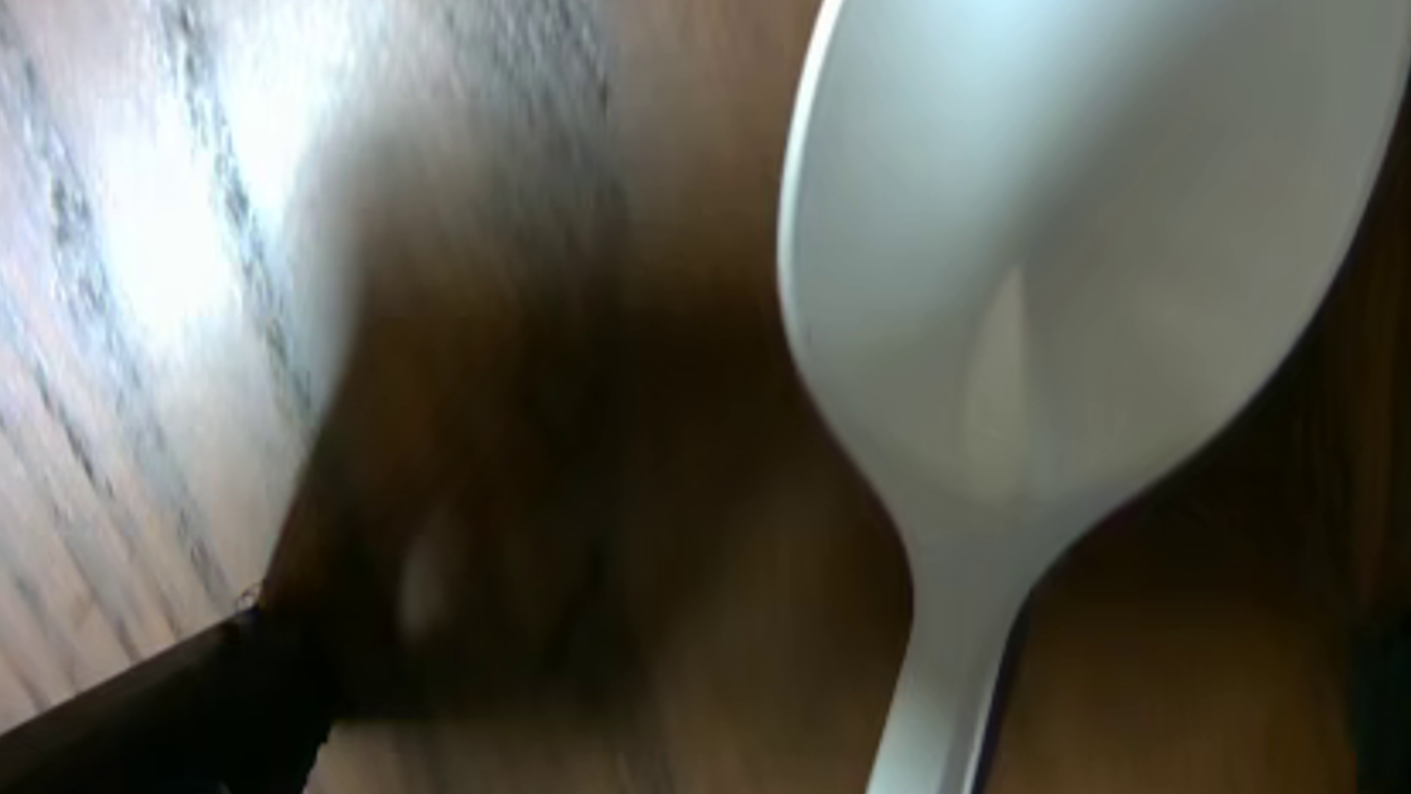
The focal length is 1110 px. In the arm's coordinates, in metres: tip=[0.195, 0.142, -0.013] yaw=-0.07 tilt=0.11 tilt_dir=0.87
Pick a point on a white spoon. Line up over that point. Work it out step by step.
White spoon: pixel (1109, 59)
Spot straight below the gripper: (806, 651)
Gap right in the picture ≈ 0.019 m
Gap up in the picture ≈ 0.053 m
Picture right, in the arm's axes = (cos(yaw), sin(yaw)) = (cos(-0.07), sin(-0.07)) = (0.998, -0.070)
Picture up, in the arm's axes = (-sin(yaw), cos(yaw)) = (0.070, 0.998)
Move = gap right × picture right + gap up × picture up = 0.019 × (0.998, -0.070) + 0.053 × (0.070, 0.998) = (0.023, 0.052) m
Target = tip + move = (0.195, 0.142) + (0.023, 0.052) = (0.218, 0.194) m
Length of the move = √(0.023² + 0.052²) = 0.057 m
Lined up before moving (within 0.02 m)? 0.057 ≥ 0.02, so no
